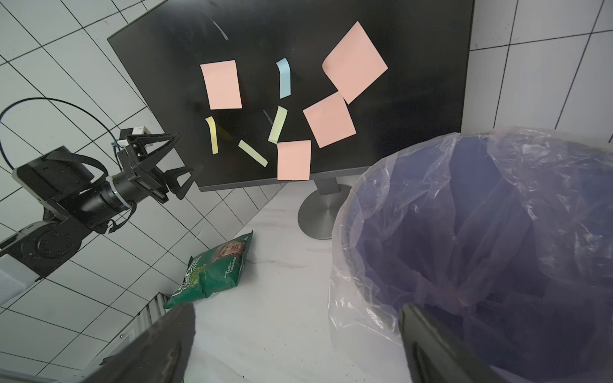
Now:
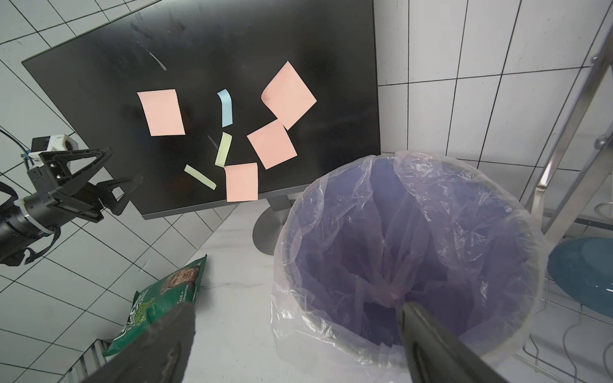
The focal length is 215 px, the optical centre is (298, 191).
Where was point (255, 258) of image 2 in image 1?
[299, 239]
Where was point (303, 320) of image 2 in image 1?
[367, 314]
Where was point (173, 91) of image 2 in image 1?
[233, 62]
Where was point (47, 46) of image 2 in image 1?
[125, 23]
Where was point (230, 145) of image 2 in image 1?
[285, 120]
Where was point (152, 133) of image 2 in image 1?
[212, 107]
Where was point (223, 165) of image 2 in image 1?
[276, 141]
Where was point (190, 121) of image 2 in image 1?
[247, 94]
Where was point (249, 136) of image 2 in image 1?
[305, 111]
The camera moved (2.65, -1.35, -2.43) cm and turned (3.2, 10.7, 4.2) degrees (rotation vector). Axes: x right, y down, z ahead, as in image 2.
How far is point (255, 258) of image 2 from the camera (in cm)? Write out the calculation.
Match in image 1: (299, 239)
Lens distortion: small
Corrected for the turn = (299, 239) rotated by (-3.2, -10.7, -4.2) degrees = (262, 254)
Shift in x = 262 - 255 = 7 px, too small to triangulate
Depth by eye ≈ 62.7 cm
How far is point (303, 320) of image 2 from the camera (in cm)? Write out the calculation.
Match in image 1: (367, 314)
Lens distortion: small, but non-square pixels can throw off triangulation
Depth by eye ≈ 20.2 cm
